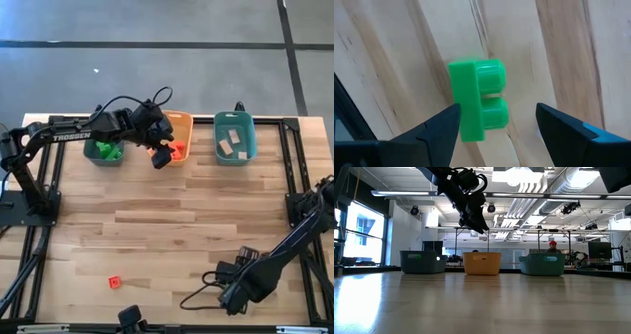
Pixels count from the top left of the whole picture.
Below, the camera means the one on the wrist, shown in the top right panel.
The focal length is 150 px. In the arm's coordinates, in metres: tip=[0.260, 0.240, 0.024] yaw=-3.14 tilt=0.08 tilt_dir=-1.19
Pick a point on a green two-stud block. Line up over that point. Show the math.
Green two-stud block: at (477, 100)
Spot straight below the gripper: (499, 108)
Offset right in the image ≈ -0.015 m
Offset up in the image ≈ 0.007 m
Image right, in the arm's axes = (cos(yaw), sin(yaw)) = (cos(-3.14), sin(-3.14)) = (-1.000, -0.002)
Image up, in the arm's axes = (-sin(yaw), cos(yaw)) = (0.002, -1.000)
Move = offset right × image right + offset up × image up = -0.015 × (-1.000, -0.002) + 0.007 × (0.002, -1.000) = (0.015, -0.007) m
New position = tip + move = (0.260, 0.240) + (0.015, -0.007) = (0.275, 0.233) m
Length of the move = √(0.015² + (-0.007)²) = 0.017 m
Lined up before moving (within 0.02 m)? 0.017 < 0.02, so yes
